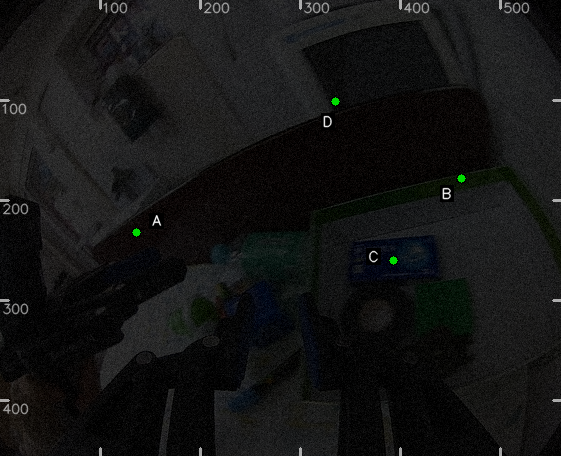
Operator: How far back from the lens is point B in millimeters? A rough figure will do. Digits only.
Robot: 179
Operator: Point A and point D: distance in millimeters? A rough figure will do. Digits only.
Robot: 368
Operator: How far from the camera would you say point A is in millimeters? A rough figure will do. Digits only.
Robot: 338
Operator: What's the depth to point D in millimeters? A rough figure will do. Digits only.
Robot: 206
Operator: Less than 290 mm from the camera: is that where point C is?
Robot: yes
